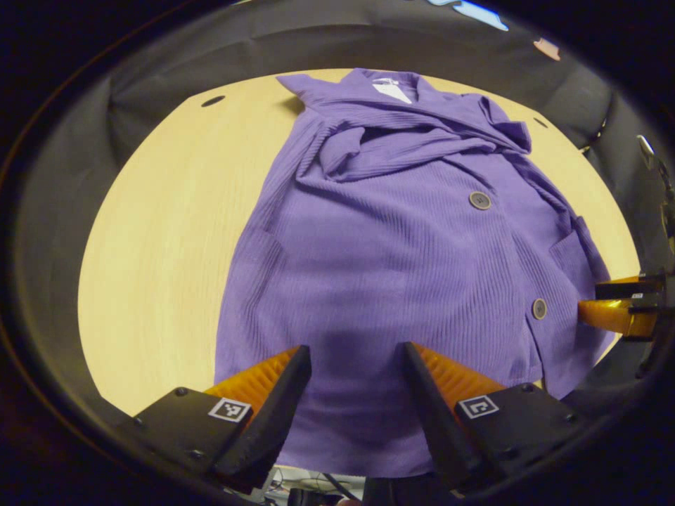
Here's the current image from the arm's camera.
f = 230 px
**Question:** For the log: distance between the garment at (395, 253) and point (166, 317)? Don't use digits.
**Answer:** Twenty-one centimetres

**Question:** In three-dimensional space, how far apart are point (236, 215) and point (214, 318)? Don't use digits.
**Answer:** Eleven centimetres

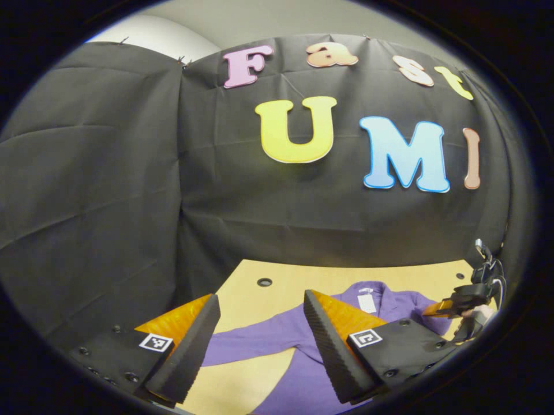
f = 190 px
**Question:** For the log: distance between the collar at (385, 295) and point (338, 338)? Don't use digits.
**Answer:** Sixty-two centimetres

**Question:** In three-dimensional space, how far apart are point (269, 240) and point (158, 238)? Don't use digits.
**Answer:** Sixty-three centimetres

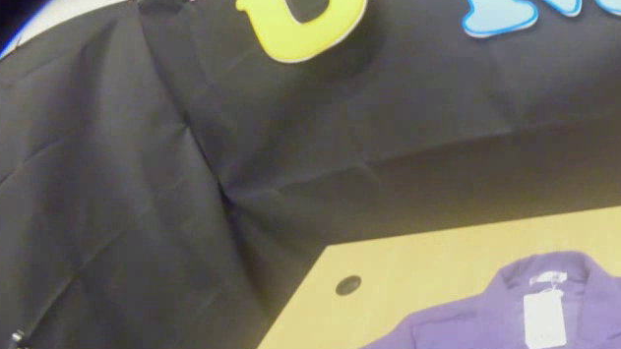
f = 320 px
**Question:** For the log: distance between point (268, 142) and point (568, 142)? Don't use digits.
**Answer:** Fifty-nine centimetres

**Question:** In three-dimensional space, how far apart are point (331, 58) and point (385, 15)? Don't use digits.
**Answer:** Thirteen centimetres

